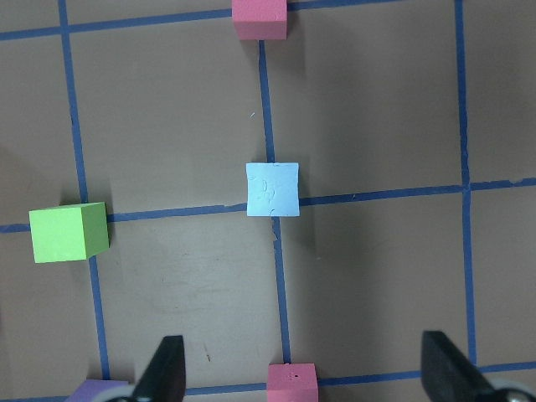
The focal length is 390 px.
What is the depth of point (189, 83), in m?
0.481
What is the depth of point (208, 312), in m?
0.505
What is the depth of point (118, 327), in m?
0.508
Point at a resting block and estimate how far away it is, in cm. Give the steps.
Position in the image: (68, 232)
Opposite edges: (66, 205), (72, 259)
Size in the image = sqrt((72 - 66)^2 + (259 - 205)^2) = 54 px
Physical size: about 6.2 cm
Distance from the camera = focal length * physical size / size in the image = 390 * 6.2 / 54 = 44.8 cm
